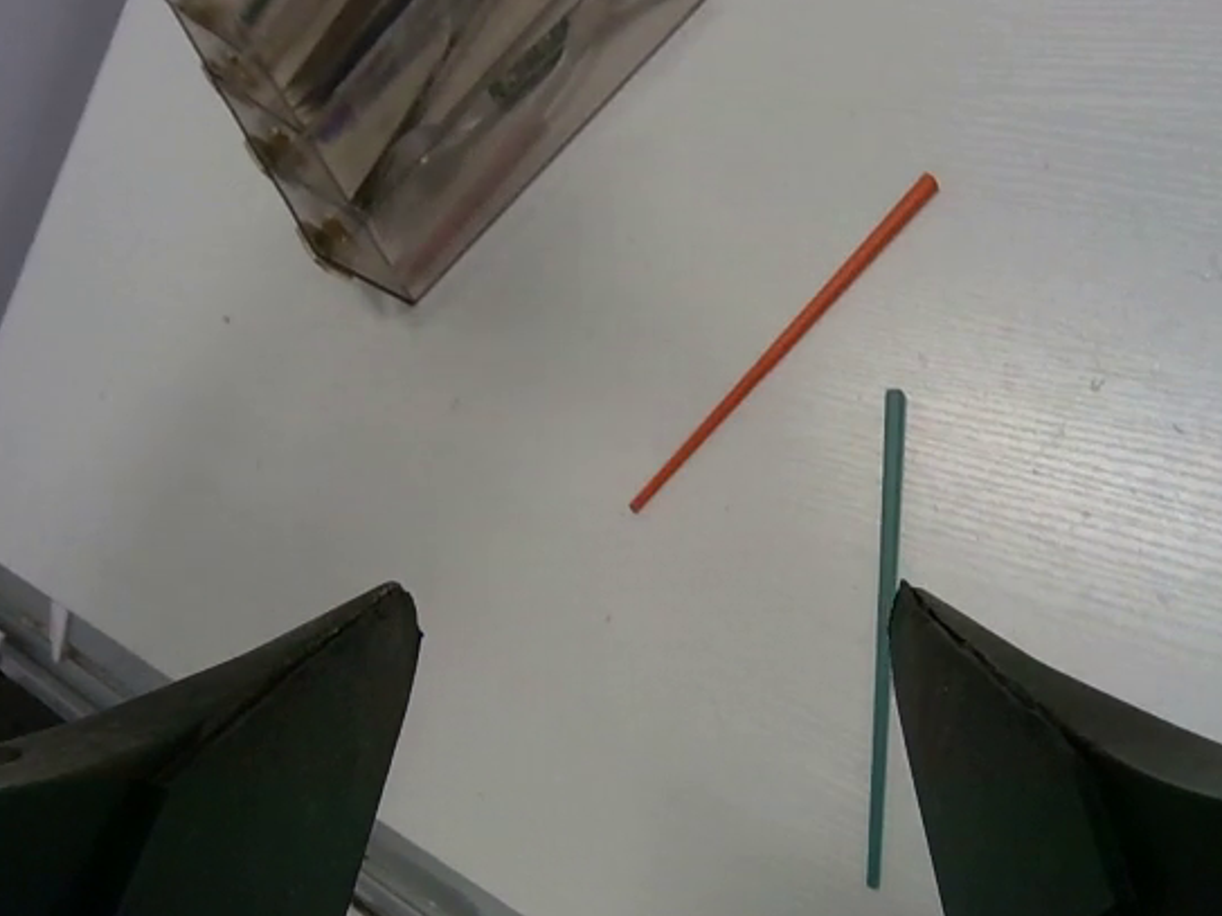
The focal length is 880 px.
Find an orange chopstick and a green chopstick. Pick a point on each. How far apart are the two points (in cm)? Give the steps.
Orange chopstick: at (926, 190), depth: about 35.9 cm
Green chopstick: at (896, 406), depth: about 34.9 cm
Offset in the image plane: about 9.1 cm
Depth offset = 35.9 - 34.9 = 1.0 cm
Distance = sqrt(offset in the image plane^2 + depth offset^2) = sqrt(9.1^2 + 1.0^2) = 9.2 cm
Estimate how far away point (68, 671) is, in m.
0.56
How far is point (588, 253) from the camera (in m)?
0.43
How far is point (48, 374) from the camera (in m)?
0.62
